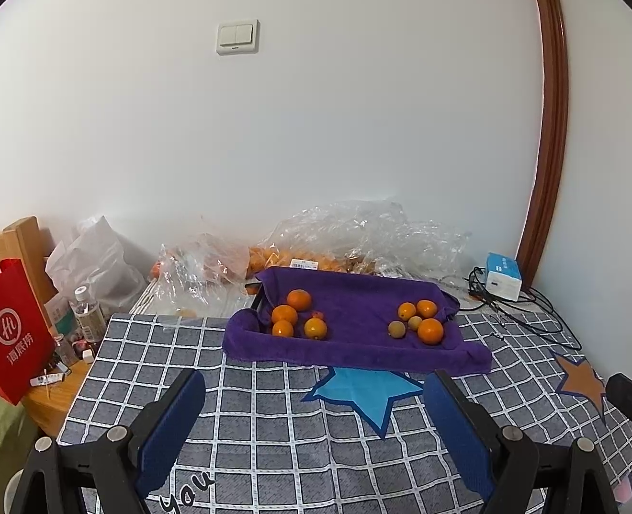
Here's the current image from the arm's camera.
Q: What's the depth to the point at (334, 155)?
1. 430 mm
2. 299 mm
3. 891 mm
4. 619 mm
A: 4.
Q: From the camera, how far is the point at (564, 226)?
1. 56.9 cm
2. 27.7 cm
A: 1.
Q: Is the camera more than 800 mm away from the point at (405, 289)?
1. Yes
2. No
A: 2.
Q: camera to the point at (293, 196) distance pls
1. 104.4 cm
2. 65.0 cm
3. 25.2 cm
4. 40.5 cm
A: 2.
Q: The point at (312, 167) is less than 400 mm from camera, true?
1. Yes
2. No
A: 2.
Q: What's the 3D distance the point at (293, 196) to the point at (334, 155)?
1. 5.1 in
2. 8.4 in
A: 1.
